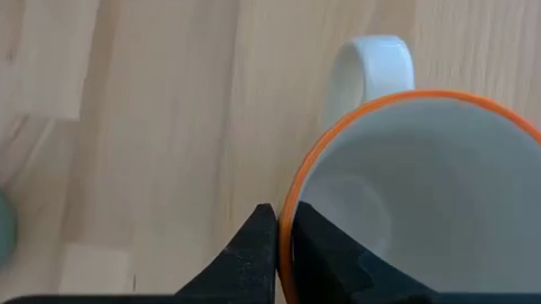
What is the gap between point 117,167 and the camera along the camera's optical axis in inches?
9.06

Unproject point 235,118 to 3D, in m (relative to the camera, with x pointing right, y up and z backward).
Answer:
(-0.019, 0.018, -0.197)

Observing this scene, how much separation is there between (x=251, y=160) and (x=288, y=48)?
66mm

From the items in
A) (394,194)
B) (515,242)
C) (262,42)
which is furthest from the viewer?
(262,42)

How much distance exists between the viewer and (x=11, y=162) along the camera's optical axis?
8.72 inches

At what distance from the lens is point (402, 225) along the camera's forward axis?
0.518 ft

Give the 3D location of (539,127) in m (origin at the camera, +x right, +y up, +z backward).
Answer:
(0.196, 0.018, -0.271)

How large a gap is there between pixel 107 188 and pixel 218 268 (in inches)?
7.48

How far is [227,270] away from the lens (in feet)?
0.214

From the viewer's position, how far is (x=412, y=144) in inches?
5.05

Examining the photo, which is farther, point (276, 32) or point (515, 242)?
point (276, 32)

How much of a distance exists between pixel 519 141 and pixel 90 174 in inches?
8.85

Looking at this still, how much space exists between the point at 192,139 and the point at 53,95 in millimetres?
94

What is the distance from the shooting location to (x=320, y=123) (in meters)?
0.204

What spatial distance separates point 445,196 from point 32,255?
238 mm

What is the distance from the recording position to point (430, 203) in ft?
0.468

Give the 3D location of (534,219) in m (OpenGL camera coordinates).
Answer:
(0.079, -0.020, -0.111)

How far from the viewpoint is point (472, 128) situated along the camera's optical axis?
11.0 cm

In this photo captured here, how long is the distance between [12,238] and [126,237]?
0.069 metres

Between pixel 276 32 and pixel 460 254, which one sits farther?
pixel 276 32

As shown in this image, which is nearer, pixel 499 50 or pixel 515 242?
pixel 515 242

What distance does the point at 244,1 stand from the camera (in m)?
0.200

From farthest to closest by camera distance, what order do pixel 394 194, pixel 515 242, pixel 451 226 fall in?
pixel 394 194 → pixel 451 226 → pixel 515 242
